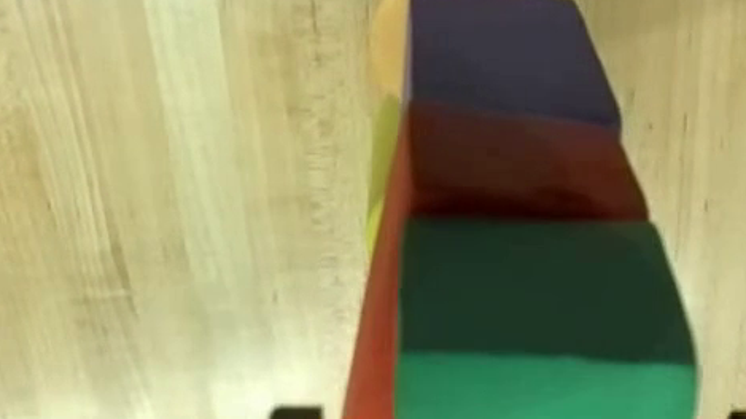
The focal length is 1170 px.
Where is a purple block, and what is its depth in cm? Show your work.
Position in the image: (501, 54)
Edge pixels: (409, 38), (601, 65)
Apparent size = sqrt((601 - 409)**2 + (65 - 38)**2) = 194 px
True size ~ 3.8 cm
Depth = focal length * true size / apparent size = 1170 * 3.8 / 194 = 22.9 cm
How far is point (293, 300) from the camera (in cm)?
48.5
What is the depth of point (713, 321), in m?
0.48
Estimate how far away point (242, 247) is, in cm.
47.5
